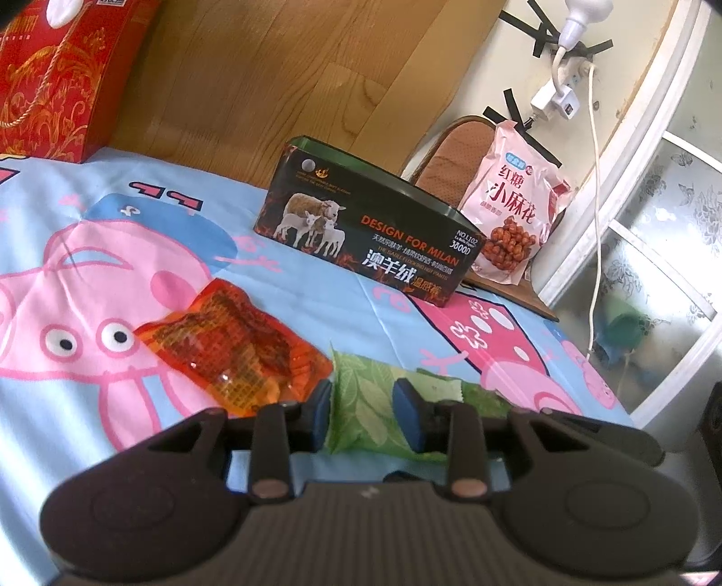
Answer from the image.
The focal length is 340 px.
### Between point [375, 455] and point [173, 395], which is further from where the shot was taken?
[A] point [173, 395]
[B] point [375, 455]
B

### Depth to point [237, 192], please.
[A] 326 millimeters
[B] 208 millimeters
A

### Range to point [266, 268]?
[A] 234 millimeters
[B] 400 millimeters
A

